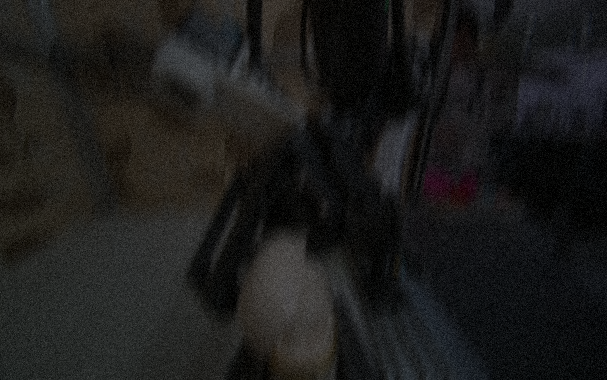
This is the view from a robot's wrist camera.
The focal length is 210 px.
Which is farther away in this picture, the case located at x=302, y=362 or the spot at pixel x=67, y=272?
The spot at pixel x=67, y=272 is farther.

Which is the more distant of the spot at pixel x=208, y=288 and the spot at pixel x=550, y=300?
Looks like the spot at pixel x=550, y=300.

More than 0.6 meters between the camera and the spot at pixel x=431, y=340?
no

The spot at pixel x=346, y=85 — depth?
It's 0.161 meters away.

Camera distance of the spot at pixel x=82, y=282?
The spot at pixel x=82, y=282 sits about 0.397 meters away.

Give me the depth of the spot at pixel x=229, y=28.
Estimated at 0.122 meters.

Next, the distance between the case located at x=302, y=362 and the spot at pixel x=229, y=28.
0.152 meters

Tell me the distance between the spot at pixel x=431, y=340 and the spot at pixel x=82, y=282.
Roughly 0.604 meters in a straight line.

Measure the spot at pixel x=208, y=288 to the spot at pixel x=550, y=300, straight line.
Roughly 0.556 meters.

